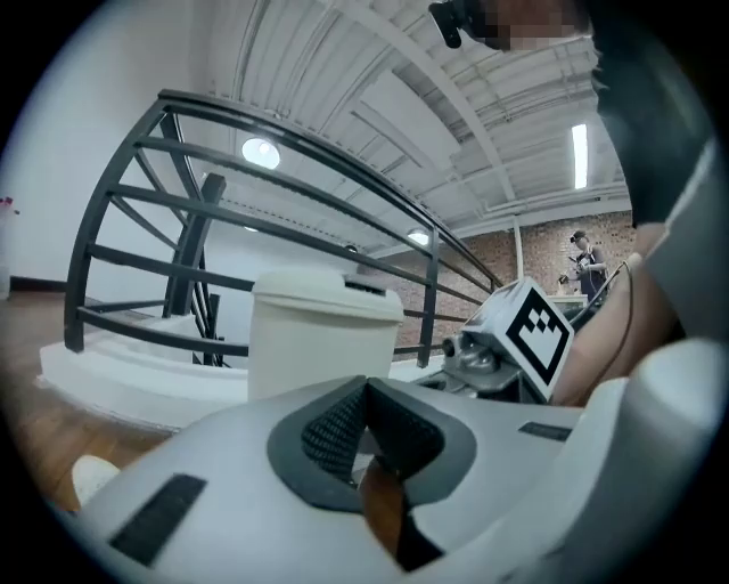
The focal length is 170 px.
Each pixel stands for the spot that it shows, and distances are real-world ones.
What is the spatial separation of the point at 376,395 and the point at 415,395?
24mm

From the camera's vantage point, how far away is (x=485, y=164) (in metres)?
2.78

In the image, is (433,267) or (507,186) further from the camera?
(507,186)

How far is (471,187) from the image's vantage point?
354.4 centimetres

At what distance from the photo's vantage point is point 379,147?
293.0cm

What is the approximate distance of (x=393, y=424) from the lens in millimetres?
78

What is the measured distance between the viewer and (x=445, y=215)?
4889 mm

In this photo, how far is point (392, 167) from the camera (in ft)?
11.21

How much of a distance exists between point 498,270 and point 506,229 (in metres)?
1.23

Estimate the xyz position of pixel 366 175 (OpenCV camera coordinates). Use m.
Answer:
(0.002, -0.573, 0.755)

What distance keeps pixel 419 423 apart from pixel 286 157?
4.71m

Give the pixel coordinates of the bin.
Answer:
(320, 332)

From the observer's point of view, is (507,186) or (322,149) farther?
(507,186)

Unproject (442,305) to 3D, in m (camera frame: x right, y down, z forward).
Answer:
(2.399, 0.440, 5.099)

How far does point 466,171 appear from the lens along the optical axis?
3.14 metres

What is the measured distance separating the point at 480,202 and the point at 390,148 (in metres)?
2.82

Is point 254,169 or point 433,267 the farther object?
point 433,267

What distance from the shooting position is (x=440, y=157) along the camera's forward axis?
2629mm
